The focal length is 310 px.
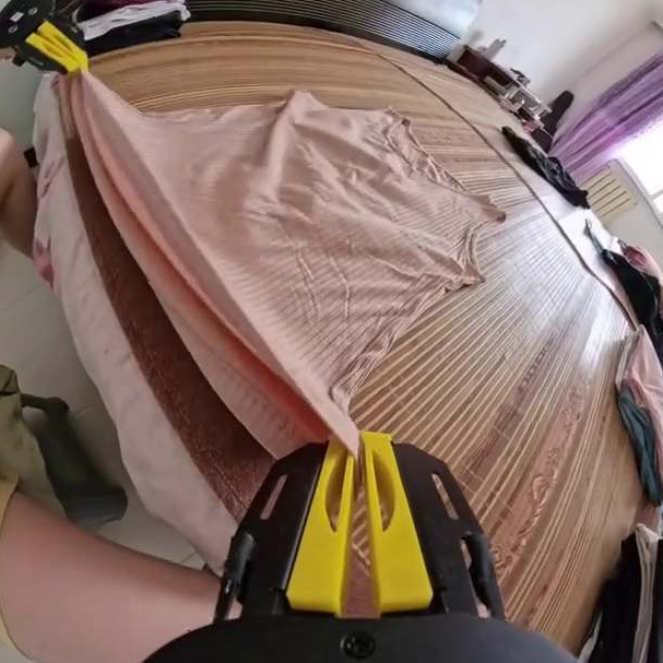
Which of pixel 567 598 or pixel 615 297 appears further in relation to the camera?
pixel 615 297

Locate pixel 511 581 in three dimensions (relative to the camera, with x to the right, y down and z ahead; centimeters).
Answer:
(19.4, 26.2, 21.8)

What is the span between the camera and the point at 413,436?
296 mm

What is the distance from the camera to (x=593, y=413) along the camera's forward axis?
407 millimetres

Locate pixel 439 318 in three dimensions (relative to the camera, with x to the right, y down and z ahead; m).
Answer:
(0.140, -0.020, 0.388)

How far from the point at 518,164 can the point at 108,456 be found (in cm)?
152.3

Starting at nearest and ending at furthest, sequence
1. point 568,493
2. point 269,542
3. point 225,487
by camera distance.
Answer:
1. point 269,542
2. point 225,487
3. point 568,493

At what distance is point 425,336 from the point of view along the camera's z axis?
36.4cm

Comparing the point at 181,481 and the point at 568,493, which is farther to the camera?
the point at 568,493

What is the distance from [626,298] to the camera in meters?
0.74

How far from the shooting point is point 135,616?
15.1 cm

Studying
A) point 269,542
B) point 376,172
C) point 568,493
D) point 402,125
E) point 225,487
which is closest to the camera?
point 269,542

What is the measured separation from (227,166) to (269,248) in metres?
0.15

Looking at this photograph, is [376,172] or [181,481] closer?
[181,481]

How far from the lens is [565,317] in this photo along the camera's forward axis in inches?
20.87

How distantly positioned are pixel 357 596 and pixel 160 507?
21.2 centimetres

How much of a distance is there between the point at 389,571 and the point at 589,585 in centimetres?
53.6

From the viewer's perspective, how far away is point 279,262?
338mm

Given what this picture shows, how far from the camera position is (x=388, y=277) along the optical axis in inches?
15.23

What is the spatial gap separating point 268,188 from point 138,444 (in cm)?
33.1

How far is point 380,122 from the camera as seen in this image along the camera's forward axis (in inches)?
23.47

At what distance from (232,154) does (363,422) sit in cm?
39.3

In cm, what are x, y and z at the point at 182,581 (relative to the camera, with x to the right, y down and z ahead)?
(-15.2, 22.5, 20.9)
